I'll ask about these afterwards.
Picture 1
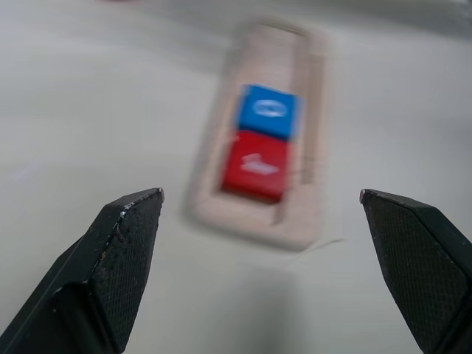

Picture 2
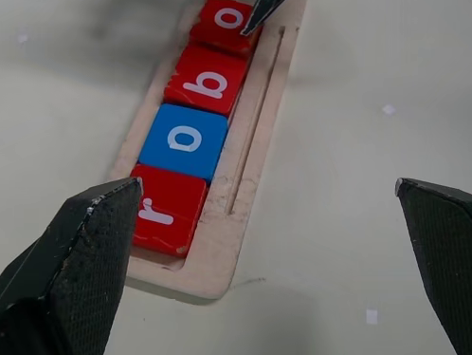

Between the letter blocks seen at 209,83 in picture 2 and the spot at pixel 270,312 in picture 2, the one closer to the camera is the spot at pixel 270,312 in picture 2.
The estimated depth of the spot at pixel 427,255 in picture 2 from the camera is nine centimetres.
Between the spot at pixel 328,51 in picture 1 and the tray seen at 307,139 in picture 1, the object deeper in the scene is the spot at pixel 328,51 in picture 1.
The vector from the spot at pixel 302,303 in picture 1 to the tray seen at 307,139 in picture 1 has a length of eight centimetres.
